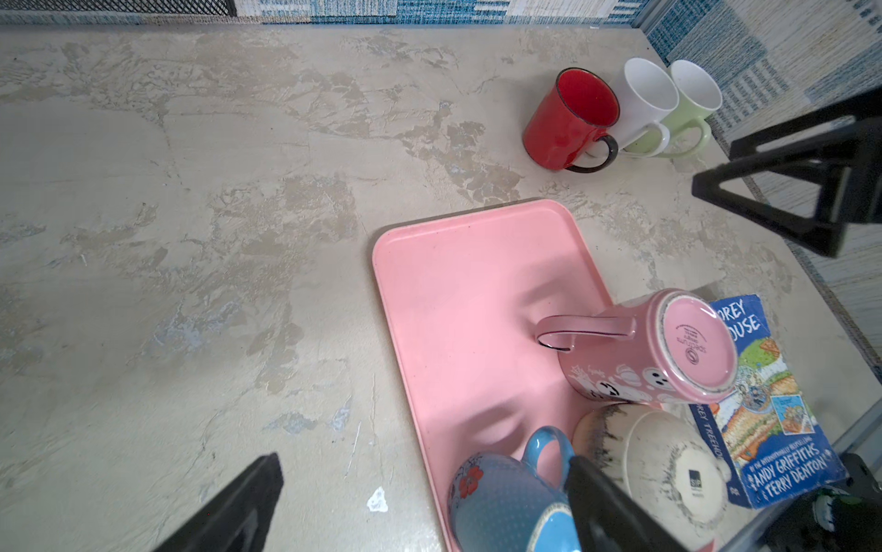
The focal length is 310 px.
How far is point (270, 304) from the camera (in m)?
0.293
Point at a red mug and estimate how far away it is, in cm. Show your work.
Position in the image: (568, 121)
Endpoints: (540, 103), (618, 150)
Span in the image = √((618 - 540)² + (150 - 103)²) = 91 px
Real span ≈ 10.8 cm
Depth = focal length × real span / span in the image = 310 × 10.8 / 91 = 36.8 cm
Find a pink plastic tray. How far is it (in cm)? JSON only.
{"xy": [479, 273], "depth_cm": 35.3}
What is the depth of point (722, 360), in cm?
24.6
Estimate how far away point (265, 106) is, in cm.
36.4
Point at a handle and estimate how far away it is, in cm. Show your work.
Position in the image: (558, 330)
Endpoints: (534, 333), (634, 333)
Span in the image = 634 - 534 = 100 px
Real span ≈ 9.3 cm
Depth = focal length × real span / span in the image = 310 × 9.3 / 100 = 28.8 cm
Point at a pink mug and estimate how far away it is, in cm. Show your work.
Position in the image: (653, 349)
Endpoints: (635, 401), (637, 299)
Span in the image = √((637 - 635)² + (401 - 299)²) = 102 px
Real span ≈ 8.4 cm
Depth = focal length × real span / span in the image = 310 × 8.4 / 102 = 25.5 cm
